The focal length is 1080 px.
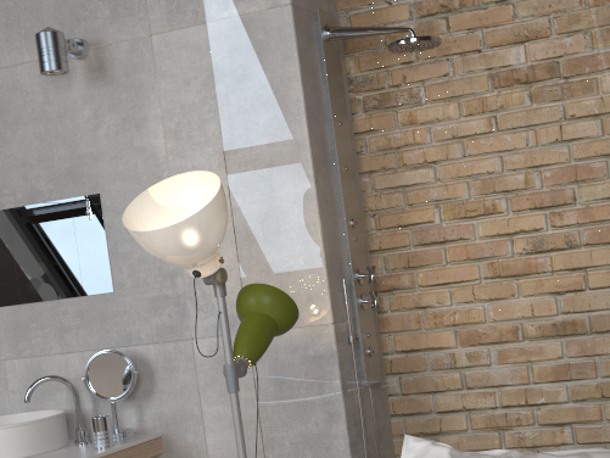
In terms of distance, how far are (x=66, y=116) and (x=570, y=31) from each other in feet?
7.10

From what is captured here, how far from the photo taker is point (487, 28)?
2.92 meters

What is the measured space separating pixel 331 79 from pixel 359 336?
74 cm

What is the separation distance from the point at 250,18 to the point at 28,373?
1897 mm

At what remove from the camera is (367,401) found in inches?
122

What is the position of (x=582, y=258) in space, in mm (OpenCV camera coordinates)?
(737, 77, 2816)

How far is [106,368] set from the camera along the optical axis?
13.4 ft

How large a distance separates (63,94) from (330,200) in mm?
1575

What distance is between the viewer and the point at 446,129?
298cm

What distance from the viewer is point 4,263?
14.5ft

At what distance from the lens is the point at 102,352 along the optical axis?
4.09 m

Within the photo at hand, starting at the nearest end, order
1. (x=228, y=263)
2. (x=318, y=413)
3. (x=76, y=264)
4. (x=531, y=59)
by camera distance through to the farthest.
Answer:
(x=531, y=59)
(x=318, y=413)
(x=228, y=263)
(x=76, y=264)

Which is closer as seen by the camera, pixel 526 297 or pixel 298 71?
pixel 526 297

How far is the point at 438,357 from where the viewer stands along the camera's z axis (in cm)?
299

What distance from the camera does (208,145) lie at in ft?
13.2

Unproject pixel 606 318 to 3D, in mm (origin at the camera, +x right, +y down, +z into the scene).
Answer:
(798, 235, 2791)

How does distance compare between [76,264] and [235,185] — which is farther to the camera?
[76,264]

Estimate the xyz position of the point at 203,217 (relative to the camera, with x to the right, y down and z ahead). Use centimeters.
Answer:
(-24, -3, 264)

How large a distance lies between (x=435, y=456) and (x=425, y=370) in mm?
321

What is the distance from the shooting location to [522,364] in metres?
2.89

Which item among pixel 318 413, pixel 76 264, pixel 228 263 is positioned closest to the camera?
pixel 318 413

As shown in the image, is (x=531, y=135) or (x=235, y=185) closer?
(x=531, y=135)

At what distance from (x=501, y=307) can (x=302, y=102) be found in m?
0.83
